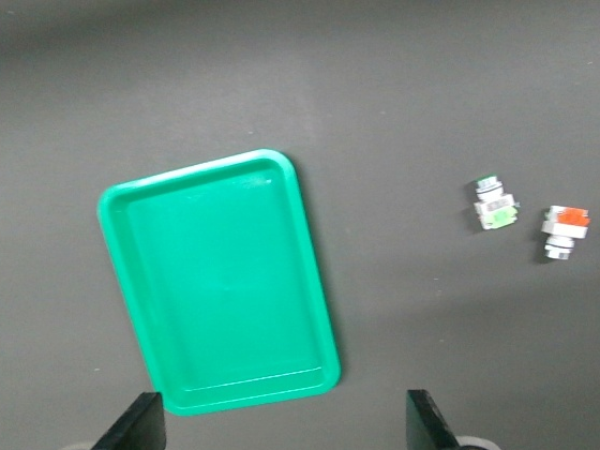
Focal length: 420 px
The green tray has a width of 26 cm.
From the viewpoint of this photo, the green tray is 56 cm away.
